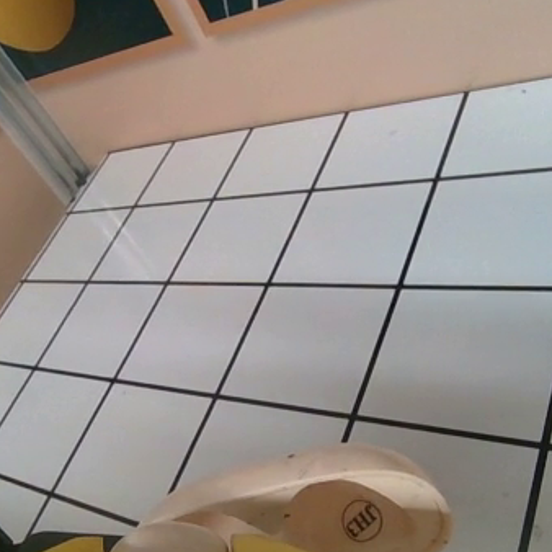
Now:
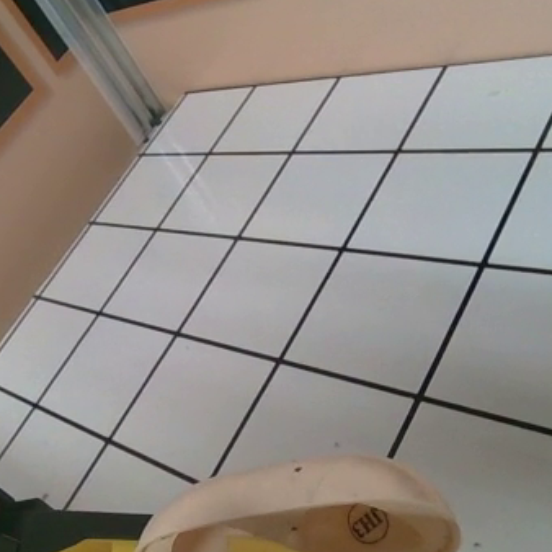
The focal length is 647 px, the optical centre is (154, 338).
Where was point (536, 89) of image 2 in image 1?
[429, 126]
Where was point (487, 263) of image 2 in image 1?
[403, 285]
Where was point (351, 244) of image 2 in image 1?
[276, 278]
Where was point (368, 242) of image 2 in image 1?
[291, 275]
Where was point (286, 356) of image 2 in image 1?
[222, 391]
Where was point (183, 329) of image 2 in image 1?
[119, 375]
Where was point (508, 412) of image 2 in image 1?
[437, 422]
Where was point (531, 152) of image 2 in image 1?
[431, 182]
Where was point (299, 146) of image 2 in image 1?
[219, 192]
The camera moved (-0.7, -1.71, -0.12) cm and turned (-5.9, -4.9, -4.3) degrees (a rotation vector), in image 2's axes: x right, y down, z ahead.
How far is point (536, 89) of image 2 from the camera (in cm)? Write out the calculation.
Same point in image 1: (429, 126)
Lens distortion: small
With the camera's turn undone = (429, 126) rotated by (5.9, 4.9, 4.3) degrees = (529, 64)
Shift in y = 64 - 89 = -25 px
Pixels from centre = 64 - 338 = -274 px
Depth = (focal length × move down - pixels from centre × move ahead) / shift = (647 × (-1.71) - (-274) × (-0.12)) / (-25) = (-1106.37 - 32.88) / (-25) = -1139.25 / (-25) = 45.6 cm
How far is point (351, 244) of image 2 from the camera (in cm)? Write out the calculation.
Same point in image 1: (276, 278)
Lens distortion: small
With the camera's turn undone = (276, 278) rotated by (5.9, 4.9, 4.3) degrees = (344, 220)
Shift in y = 220 - 244 = -24 px
Pixels from centre = 220 - 338 = -118 px
Depth = (focal length × move down - pixels from centre × move ahead) / shift = (647 × (-1.71) - (-118) × (-0.12)) / (-24) = (-1106.37 - 14.16) / (-24) = -1120.53 / (-24) = 46.7 cm
